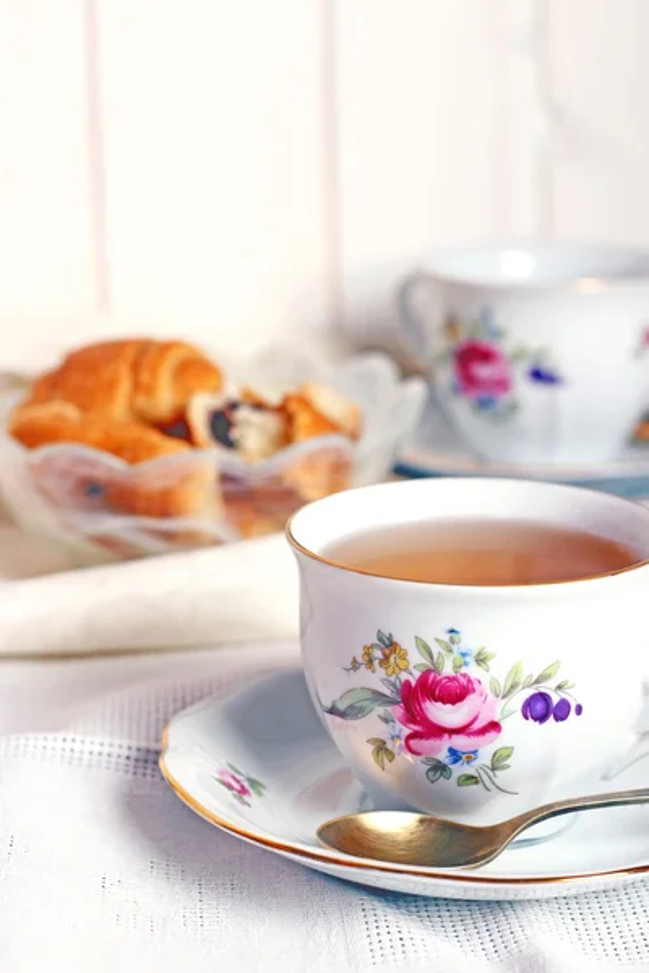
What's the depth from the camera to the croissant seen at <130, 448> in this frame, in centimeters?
79 centimeters
